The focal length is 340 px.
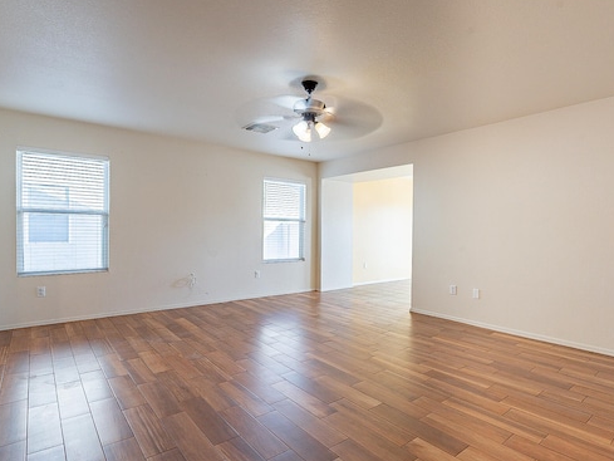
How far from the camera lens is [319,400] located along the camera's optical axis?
247 centimetres

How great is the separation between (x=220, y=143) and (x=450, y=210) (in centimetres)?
371

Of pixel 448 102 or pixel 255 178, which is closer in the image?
pixel 448 102

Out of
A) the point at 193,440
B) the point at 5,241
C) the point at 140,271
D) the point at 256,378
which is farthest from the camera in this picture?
the point at 140,271

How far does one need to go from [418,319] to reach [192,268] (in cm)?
355

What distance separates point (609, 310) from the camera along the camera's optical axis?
3.27m

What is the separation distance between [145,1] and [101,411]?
2634mm

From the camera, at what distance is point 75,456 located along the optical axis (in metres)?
1.91

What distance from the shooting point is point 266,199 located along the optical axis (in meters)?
6.43

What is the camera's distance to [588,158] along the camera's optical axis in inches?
135

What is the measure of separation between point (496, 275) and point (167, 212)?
4717 mm

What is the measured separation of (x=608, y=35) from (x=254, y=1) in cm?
239

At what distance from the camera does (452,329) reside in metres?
4.21

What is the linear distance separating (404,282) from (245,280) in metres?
4.08

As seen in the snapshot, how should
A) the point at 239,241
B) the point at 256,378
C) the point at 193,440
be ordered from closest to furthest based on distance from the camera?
the point at 193,440 → the point at 256,378 → the point at 239,241

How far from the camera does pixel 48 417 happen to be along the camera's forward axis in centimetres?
232

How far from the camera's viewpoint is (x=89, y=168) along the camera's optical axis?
190 inches

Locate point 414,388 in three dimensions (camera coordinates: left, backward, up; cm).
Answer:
(-85, -261, -123)

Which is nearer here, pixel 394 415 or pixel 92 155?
pixel 394 415

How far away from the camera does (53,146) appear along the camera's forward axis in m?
4.56

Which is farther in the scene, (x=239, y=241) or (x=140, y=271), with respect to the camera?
(x=239, y=241)

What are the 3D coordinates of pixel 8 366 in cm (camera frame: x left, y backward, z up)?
(262, -319, -120)

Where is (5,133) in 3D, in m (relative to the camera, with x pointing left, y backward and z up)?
(3.54, -4.31, 1.14)
